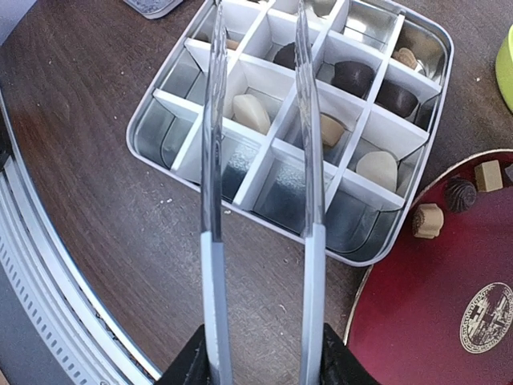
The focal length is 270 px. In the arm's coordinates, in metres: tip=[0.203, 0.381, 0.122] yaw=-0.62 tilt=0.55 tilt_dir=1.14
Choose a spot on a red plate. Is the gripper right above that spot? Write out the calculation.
Red plate: pixel (412, 336)
Going straight down, the gripper lands at: (281, 279)
Offset right in the picture ~ 0.109 m
Offset up in the picture ~ -0.057 m
Picture right, in the arm's axes = (cos(yaw), sin(yaw)) = (cos(-0.62), sin(-0.62)) = (0.814, -0.581)
Picture up, in the arm's axes = (-sin(yaw), cos(yaw)) = (0.581, 0.814)
Move = offset right * picture right + offset up * picture up = 0.109 * (0.814, -0.581) + (-0.057) * (0.581, 0.814) = (0.056, -0.110) m
New position = tip + move = (0.203, 0.381) + (0.056, -0.110) = (0.259, 0.271) m
Distance to move = sqrt(0.056**2 + (-0.110)**2) = 0.123 m
Lined up (within 0.02 m)? 0.123 >= 0.02, so no
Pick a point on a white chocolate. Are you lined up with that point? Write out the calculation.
White chocolate: pixel (377, 166)
Going straight down, the gripper lands at: (281, 279)
Offset right in the picture ~ 0.069 m
Offset up in the picture ~ 0.079 m
Picture right, in the arm's axes = (cos(yaw), sin(yaw)) = (cos(-0.62), sin(-0.62)) = (0.814, -0.581)
Picture up, in the arm's axes = (-sin(yaw), cos(yaw)) = (0.581, 0.814)
Move = offset right * picture right + offset up * picture up = 0.069 * (0.814, -0.581) + 0.079 * (0.581, 0.814) = (0.102, 0.024) m
New position = tip + move = (0.203, 0.381) + (0.102, 0.024) = (0.305, 0.405) m
Distance to move = sqrt(0.102**2 + 0.024**2) = 0.105 m
Lined up (within 0.02 m)? 0.105 >= 0.02, so no
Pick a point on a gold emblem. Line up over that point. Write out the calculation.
Gold emblem: pixel (482, 320)
Going straight down, the gripper lands at: (281, 279)
Offset right in the picture ~ 0.184 m
Offset up in the picture ~ -0.057 m
Picture right, in the arm's axes = (cos(yaw), sin(yaw)) = (cos(-0.62), sin(-0.62)) = (0.814, -0.581)
Picture up, in the arm's axes = (-sin(yaw), cos(yaw)) = (0.581, 0.814)
Move = offset right * picture right + offset up * picture up = 0.184 * (0.814, -0.581) + (-0.057) * (0.581, 0.814) = (0.117, -0.153) m
New position = tip + move = (0.203, 0.381) + (0.117, -0.153) = (0.320, 0.228) m
Distance to move = sqrt(0.117**2 + (-0.153)**2) = 0.193 m
Lined up to begin with (within 0.02 m)? 0.193 >= 0.02, so no
